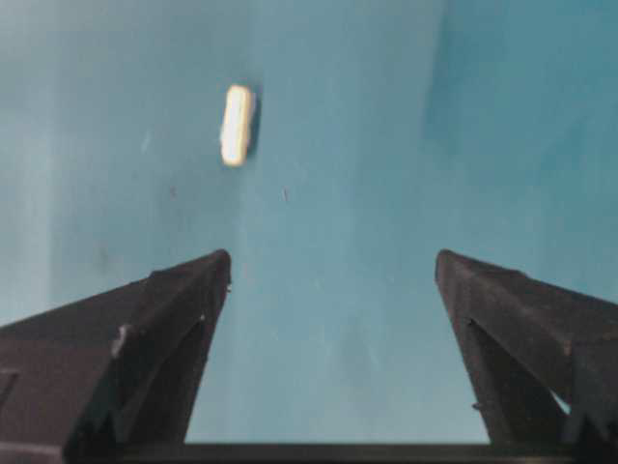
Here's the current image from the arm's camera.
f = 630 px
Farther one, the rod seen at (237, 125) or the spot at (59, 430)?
rod seen at (237, 125)
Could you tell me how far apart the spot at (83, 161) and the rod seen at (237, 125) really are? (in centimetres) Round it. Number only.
6
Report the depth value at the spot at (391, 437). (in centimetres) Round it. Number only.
23
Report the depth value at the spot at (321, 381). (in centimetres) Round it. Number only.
23
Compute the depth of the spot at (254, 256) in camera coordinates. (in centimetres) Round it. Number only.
23
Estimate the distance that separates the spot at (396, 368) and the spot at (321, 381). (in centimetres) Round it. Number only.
3
